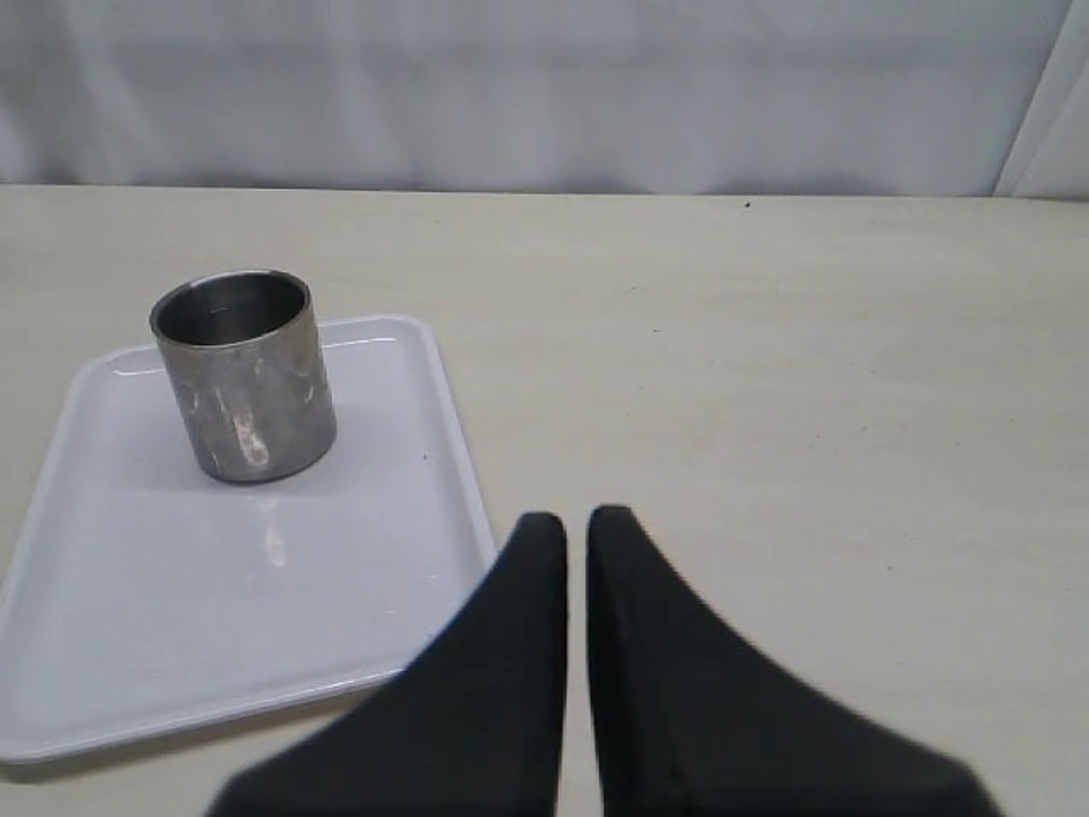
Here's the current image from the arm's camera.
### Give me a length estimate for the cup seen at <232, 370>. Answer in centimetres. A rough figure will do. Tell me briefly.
The real-world length of the cup seen at <232, 370> comes to approximately 11 cm.

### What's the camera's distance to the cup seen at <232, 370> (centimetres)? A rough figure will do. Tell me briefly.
The estimated depth of the cup seen at <232, 370> from the camera is 38 cm.

